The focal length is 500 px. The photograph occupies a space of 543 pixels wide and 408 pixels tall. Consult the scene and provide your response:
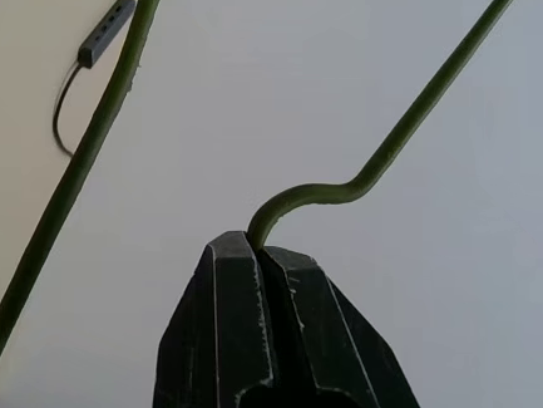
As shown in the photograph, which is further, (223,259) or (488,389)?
(488,389)

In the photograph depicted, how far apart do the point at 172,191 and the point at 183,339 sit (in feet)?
2.089

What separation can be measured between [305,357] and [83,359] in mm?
687

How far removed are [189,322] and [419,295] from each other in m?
0.657

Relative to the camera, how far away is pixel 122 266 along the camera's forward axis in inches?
26.66

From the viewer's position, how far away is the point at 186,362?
0.063 meters

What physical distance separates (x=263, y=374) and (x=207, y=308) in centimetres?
1.4

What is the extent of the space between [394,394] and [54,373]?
705 mm

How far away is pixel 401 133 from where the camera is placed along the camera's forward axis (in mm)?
128

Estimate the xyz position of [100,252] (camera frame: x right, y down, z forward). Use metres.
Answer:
(-0.238, 0.068, 0.672)

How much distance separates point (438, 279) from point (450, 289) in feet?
0.075

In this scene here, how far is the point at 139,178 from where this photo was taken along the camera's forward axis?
2.238 feet

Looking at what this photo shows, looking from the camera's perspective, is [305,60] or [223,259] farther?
[305,60]

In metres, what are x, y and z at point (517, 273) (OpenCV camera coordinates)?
(0.331, 0.094, 0.710)

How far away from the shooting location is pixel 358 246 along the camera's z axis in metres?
0.665

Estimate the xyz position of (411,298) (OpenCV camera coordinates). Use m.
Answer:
(0.185, 0.125, 0.682)

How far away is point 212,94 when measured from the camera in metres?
0.702

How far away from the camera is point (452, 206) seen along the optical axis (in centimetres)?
69.1

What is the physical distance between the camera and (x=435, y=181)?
68.5 cm

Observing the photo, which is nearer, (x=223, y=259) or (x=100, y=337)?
(x=223, y=259)

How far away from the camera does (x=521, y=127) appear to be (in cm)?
71.0
